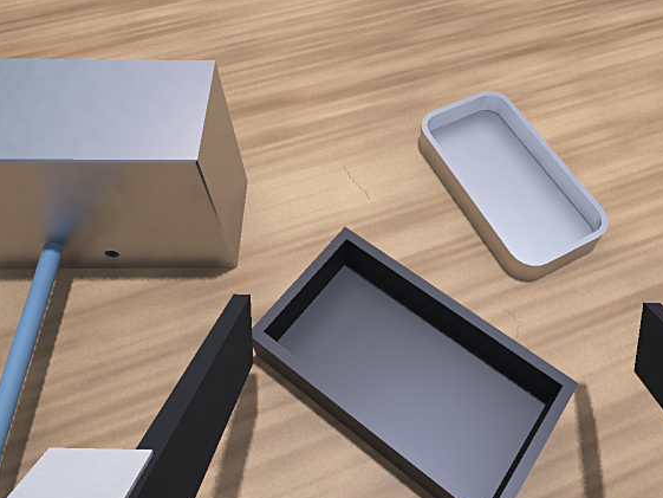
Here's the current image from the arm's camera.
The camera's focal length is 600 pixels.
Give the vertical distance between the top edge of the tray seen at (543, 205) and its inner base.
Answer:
Around 8 millimetres
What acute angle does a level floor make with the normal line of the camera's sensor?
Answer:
Around 61 deg
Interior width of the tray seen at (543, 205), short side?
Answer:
Around 31 millimetres
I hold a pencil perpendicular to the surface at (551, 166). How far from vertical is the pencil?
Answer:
Around 87 deg
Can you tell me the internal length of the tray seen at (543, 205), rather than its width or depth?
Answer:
Around 63 millimetres
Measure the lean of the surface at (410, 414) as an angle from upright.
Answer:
Around 90 deg
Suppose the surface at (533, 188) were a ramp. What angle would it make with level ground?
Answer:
Around 0 deg
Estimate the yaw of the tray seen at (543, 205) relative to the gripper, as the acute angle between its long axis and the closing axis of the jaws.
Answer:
Around 61 deg
